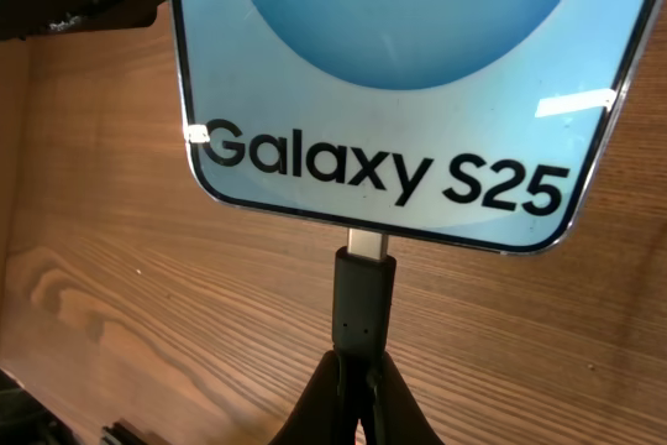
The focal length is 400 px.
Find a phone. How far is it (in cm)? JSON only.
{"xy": [404, 118], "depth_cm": 6.3}
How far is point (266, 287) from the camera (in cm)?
39.6
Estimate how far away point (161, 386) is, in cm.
47.3
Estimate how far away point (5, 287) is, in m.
0.706
